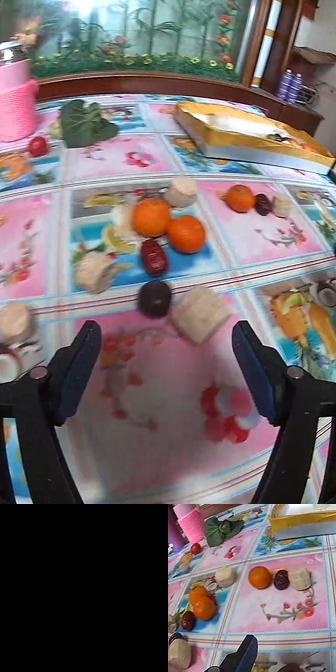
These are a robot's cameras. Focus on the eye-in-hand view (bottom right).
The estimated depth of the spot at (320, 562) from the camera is 22.2 centimeters.
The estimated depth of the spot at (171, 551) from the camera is 61.1 centimeters.
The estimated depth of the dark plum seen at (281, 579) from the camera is 21.3 centimeters.
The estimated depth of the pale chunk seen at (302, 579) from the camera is 19.3 centimeters.
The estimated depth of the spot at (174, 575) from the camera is 42.0 centimeters.
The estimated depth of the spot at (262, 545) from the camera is 32.1 centimeters.
